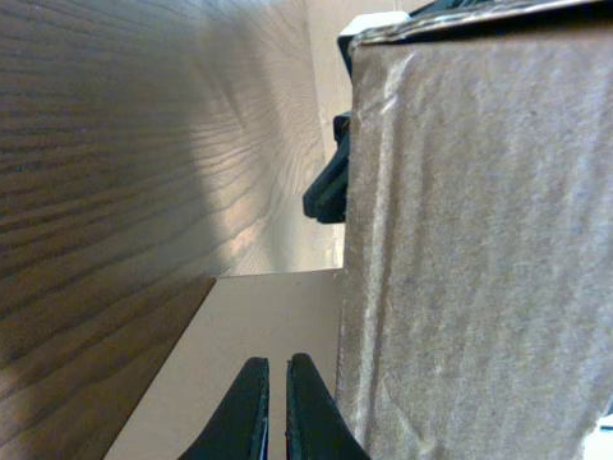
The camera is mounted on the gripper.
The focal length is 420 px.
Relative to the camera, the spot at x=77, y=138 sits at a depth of 171mm.
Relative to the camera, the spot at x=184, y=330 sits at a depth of 249mm.
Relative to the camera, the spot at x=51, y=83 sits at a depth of 158mm.
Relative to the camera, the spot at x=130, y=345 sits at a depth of 196mm.
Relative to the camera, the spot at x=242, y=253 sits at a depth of 365mm.
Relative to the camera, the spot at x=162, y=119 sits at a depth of 246mm.
